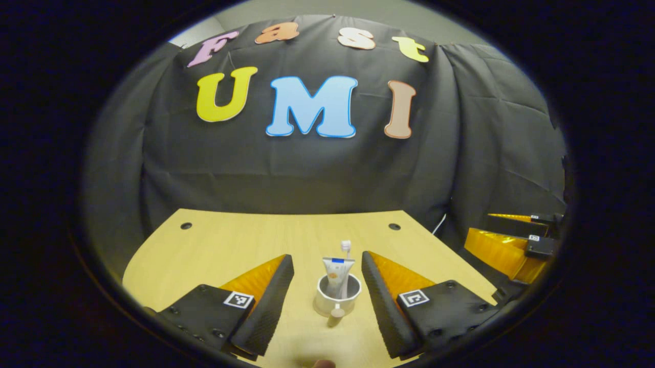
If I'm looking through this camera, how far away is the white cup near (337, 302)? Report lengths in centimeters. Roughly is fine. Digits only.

22

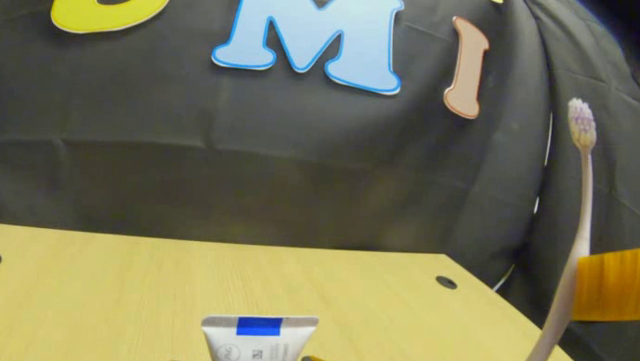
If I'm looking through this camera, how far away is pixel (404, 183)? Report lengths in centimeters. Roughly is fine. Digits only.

64

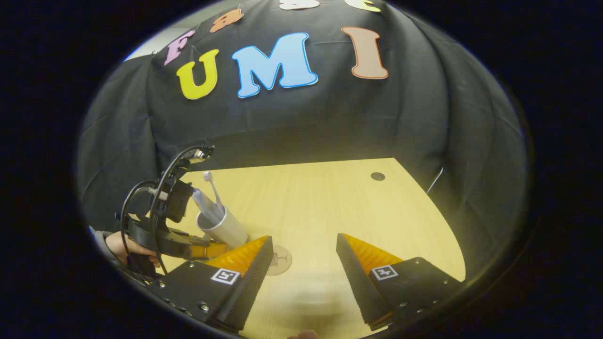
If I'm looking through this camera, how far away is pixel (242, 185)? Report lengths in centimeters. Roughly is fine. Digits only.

56

